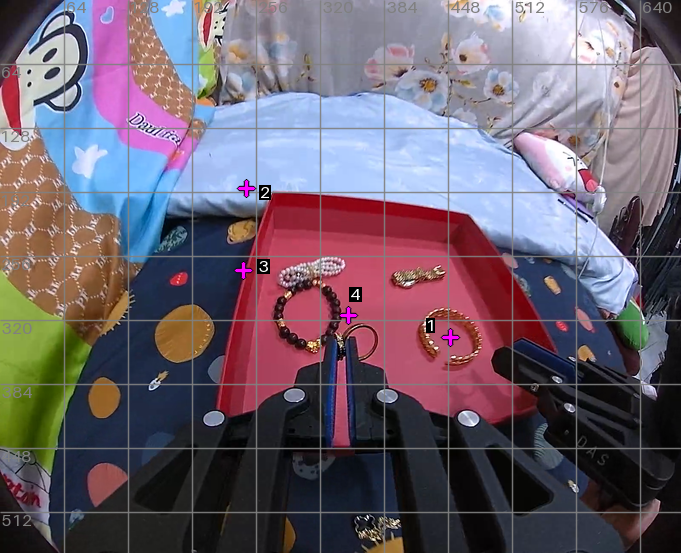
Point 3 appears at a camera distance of 24.0 centimeters.
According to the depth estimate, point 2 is 28.8 centimeters from the camera.
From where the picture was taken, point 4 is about 22.1 centimeters away.
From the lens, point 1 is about 21.5 centimeters away.
